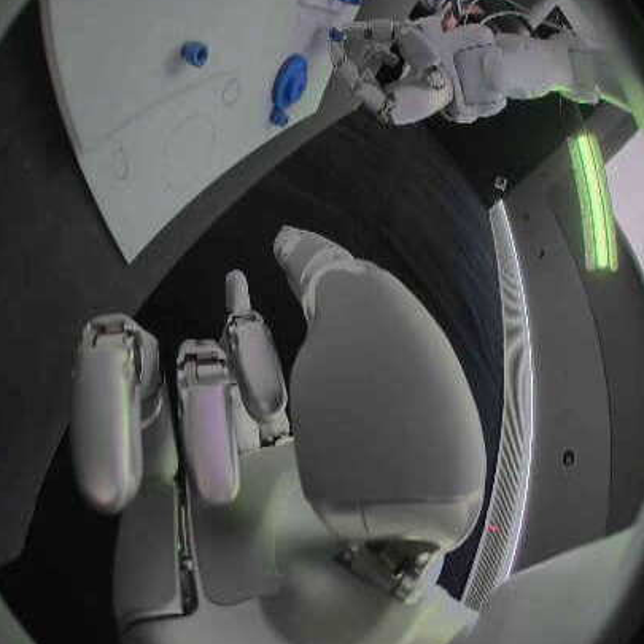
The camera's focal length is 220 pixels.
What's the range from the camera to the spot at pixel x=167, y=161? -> 5.1 in
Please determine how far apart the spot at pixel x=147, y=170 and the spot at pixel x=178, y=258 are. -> 6.0 in
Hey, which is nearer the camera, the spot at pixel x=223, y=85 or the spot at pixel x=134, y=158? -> the spot at pixel x=134, y=158
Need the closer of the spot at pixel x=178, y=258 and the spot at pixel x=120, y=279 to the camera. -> the spot at pixel x=120, y=279
